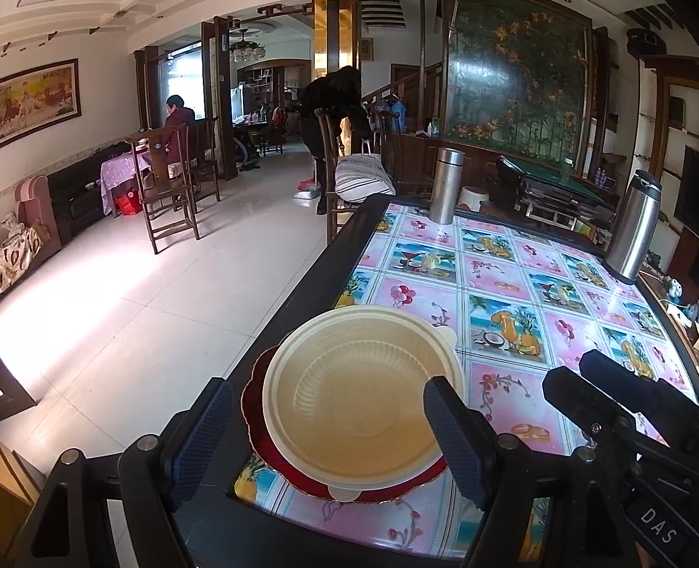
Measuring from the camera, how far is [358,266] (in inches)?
20.80

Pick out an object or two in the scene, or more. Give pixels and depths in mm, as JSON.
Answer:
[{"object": "tiled floor", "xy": [147, 322], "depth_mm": 1445}, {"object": "cream bowls", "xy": [362, 395], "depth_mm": 232}]

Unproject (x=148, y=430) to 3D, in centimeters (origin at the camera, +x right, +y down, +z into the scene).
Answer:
(-81.2, 59.4, 92.3)

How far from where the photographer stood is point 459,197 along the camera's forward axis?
8.677ft

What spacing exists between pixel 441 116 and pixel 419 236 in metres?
3.008

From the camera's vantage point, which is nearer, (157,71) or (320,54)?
(320,54)

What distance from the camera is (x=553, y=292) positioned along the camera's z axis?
0.501 m

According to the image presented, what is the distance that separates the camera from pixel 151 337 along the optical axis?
1356mm

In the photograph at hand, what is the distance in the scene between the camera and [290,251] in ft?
7.142

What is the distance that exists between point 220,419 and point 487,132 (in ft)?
12.210

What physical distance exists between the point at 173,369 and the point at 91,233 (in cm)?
272.9

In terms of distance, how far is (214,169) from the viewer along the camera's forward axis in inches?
124.33

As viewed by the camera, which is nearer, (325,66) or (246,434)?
(246,434)

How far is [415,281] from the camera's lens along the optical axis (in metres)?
0.500

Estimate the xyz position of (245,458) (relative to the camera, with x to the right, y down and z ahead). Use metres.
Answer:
(-0.092, 0.158, 0.229)

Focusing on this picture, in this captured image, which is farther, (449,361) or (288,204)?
(288,204)

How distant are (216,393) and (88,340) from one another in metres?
1.910

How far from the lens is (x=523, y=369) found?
0.344m
